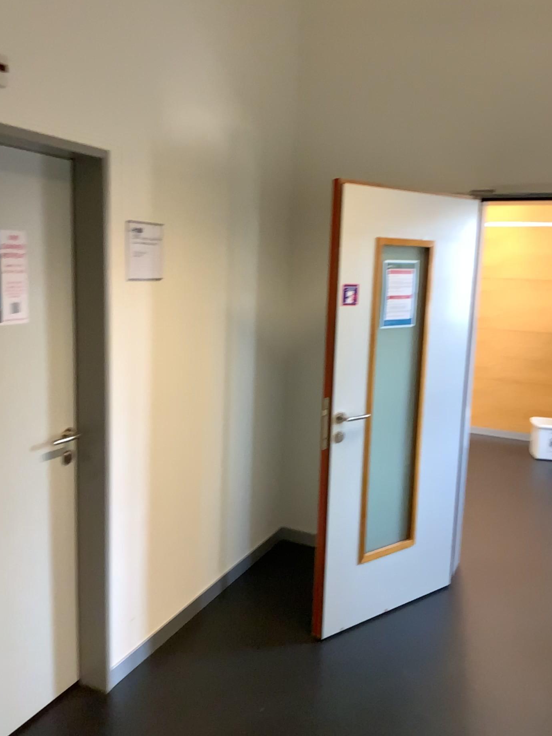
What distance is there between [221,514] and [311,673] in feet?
2.93

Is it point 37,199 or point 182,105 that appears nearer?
point 37,199

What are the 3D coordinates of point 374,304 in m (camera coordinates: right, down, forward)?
(0.43, -0.28, 2.83)

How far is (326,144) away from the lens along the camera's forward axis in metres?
3.48

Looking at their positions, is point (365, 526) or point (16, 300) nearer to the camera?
point (16, 300)

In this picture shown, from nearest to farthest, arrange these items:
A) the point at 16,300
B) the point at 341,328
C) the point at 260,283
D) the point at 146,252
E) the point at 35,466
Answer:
the point at 16,300, the point at 35,466, the point at 146,252, the point at 341,328, the point at 260,283

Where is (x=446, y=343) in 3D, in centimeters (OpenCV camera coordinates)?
(83, -12, 312)

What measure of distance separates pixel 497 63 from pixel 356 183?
35.2 inches

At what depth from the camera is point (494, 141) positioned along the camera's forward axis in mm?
3122

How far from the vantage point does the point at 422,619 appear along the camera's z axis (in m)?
3.08

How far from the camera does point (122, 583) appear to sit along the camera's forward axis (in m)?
2.53

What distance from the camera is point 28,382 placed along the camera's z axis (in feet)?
7.04

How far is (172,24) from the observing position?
2.45 metres

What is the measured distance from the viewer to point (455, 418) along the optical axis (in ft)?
10.7

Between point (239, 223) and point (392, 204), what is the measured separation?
2.50ft

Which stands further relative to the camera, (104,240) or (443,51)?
(443,51)

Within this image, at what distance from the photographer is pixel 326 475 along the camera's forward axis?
2.82 metres

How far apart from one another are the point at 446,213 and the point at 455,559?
6.08 ft

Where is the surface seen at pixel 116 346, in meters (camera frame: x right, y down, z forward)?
(-0.59, -0.08, 2.36)

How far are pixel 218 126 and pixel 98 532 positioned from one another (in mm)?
1792

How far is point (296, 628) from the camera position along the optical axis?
117 inches

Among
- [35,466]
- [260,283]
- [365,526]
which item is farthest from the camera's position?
[260,283]

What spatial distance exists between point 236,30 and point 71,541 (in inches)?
90.9
